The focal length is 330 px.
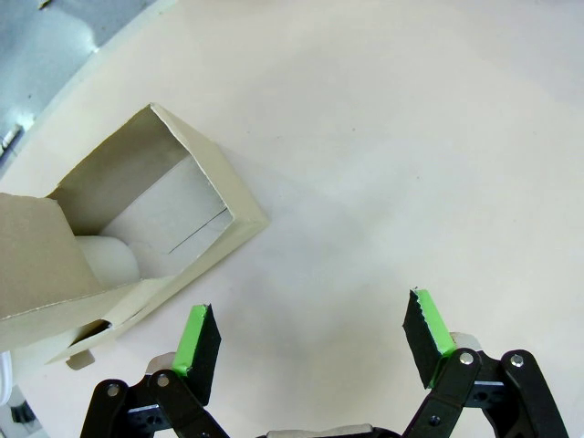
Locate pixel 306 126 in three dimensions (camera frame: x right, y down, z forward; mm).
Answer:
(11, -75, 246)

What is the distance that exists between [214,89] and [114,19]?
5.712 ft

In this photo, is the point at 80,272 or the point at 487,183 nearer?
the point at 80,272

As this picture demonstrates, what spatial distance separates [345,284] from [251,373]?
0.10 m

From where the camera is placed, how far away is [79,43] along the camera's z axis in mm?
1392

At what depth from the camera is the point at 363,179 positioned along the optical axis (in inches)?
9.36

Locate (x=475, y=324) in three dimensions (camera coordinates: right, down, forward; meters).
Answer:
(0.141, 0.077, 0.219)

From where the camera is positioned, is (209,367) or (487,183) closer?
(209,367)

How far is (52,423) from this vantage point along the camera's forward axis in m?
0.27

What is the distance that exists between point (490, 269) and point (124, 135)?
27.0cm

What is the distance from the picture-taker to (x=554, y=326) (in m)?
0.21

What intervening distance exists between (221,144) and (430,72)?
18.1 cm

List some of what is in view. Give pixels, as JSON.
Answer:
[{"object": "cardboard carrier", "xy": [220, 195]}]

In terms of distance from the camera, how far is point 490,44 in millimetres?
227

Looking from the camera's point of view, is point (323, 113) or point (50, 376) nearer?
point (323, 113)

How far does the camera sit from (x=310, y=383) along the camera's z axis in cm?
23.4

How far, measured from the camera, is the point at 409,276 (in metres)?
0.23

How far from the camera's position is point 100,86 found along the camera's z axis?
27.7 centimetres
